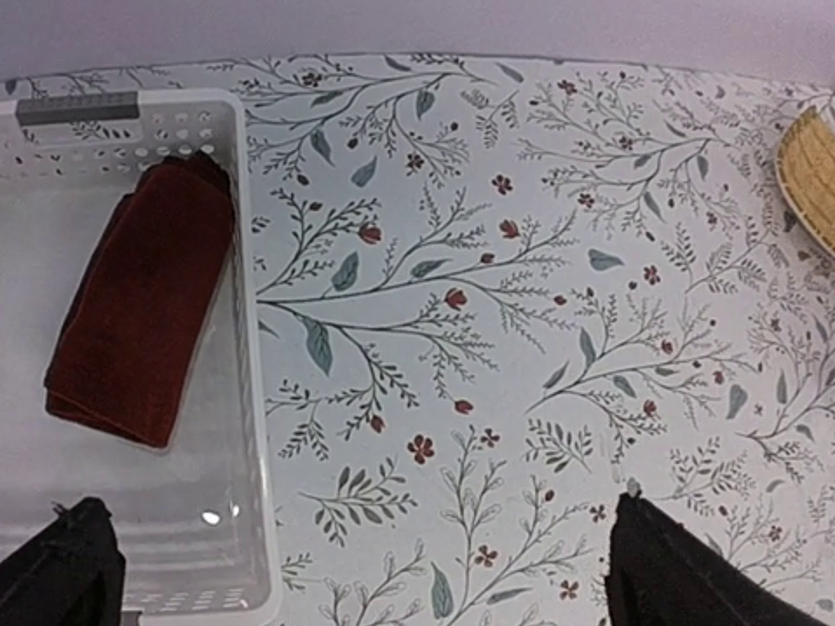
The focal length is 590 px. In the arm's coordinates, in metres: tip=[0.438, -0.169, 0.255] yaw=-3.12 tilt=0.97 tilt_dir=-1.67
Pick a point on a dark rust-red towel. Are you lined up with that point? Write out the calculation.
Dark rust-red towel: pixel (129, 339)
Where the gripper would land if it went straight down: (291, 540)
Gap right in the picture: about -0.093 m
Gap up in the picture: about 0.098 m
Picture right, in the arm's axes = (cos(yaw), sin(yaw)) = (cos(-3.12), sin(-3.12)) = (-1.000, -0.022)
Picture up, in the arm's axes = (-sin(yaw), cos(yaw)) = (0.022, -1.000)
Move = gap right * picture right + gap up * picture up = -0.093 * (-1.000, -0.022) + 0.098 * (0.022, -1.000) = (0.095, -0.096) m
Target = tip + move = (0.438, -0.169) + (0.095, -0.096) = (0.533, -0.265) m
Length of the move = sqrt(0.095^2 + (-0.096)^2) = 0.135 m
Lined up (within 0.02 m)? 0.135 >= 0.02, so no
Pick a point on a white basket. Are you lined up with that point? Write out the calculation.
White basket: pixel (13, 190)
Where the gripper would land if it went straight down: (291, 540)
Gap right in the picture: about -0.212 m
Gap up in the picture: about 0.213 m
Picture right, in the arm's axes = (cos(yaw), sin(yaw)) = (cos(-3.12), sin(-3.12)) = (-1.000, -0.022)
Picture up, in the arm's axes = (-sin(yaw), cos(yaw)) = (0.022, -1.000)
Move = gap right * picture right + gap up * picture up = -0.212 * (-1.000, -0.022) + 0.213 * (0.022, -1.000) = (0.217, -0.208) m
Target = tip + move = (0.438, -0.169) + (0.217, -0.208) = (0.655, -0.377) m
Length of the move = sqrt(0.217^2 + (-0.208)^2) = 0.301 m
Lined up (within 0.02 m)? 0.301 >= 0.02, so no
